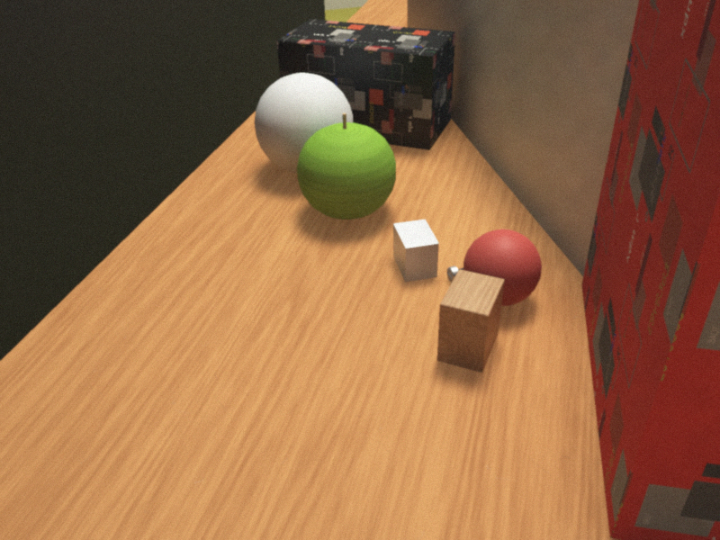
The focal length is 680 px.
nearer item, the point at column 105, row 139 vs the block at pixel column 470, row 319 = the block at pixel column 470, row 319
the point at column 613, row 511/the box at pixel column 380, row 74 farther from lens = the box at pixel column 380, row 74
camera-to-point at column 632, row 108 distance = 302 mm
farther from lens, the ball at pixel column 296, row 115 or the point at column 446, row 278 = the ball at pixel column 296, row 115
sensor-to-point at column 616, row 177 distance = 323 mm
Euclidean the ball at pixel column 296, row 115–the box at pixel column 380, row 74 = 94 mm
